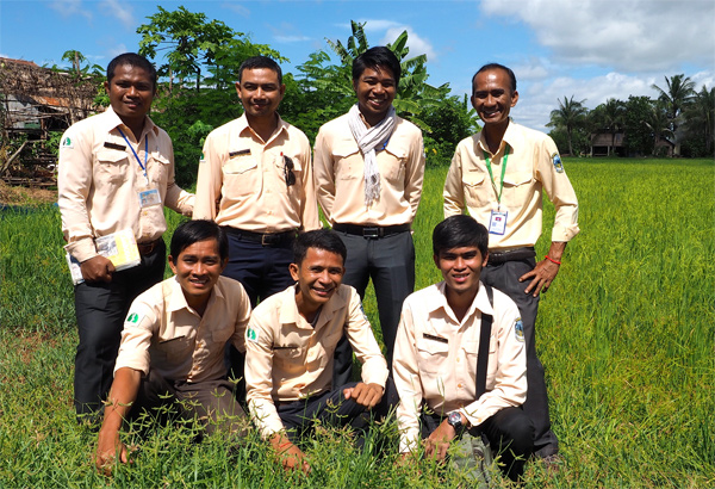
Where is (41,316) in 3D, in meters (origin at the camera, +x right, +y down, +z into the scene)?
(-2.54, 0.58, 4.48)

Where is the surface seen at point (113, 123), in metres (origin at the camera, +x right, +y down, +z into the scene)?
(-1.26, -0.63, 2.89)

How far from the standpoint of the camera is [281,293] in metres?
2.73

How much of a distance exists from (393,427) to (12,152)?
1614 cm

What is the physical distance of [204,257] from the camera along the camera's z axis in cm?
260

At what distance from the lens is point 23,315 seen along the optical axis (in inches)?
177

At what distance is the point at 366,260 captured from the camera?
311 centimetres

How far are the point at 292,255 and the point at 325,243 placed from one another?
2.13 ft

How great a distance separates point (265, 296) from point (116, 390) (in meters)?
1.06

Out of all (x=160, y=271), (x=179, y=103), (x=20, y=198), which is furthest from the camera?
(x=20, y=198)

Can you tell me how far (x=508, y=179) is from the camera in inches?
114

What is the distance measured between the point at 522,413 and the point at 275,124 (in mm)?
2049

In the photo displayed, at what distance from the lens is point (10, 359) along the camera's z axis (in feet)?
12.3

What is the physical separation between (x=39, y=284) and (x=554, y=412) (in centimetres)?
439

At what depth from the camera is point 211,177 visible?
10.5 feet

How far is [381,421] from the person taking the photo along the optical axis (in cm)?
255

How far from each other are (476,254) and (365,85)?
1147 millimetres

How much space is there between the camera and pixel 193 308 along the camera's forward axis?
273 centimetres

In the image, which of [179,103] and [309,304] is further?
[179,103]

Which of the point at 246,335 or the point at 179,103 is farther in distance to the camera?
the point at 179,103

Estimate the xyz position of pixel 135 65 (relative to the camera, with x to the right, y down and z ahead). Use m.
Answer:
(-1.13, -0.92, 2.84)

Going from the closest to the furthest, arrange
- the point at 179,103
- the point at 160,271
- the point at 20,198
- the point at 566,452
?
the point at 566,452, the point at 160,271, the point at 179,103, the point at 20,198
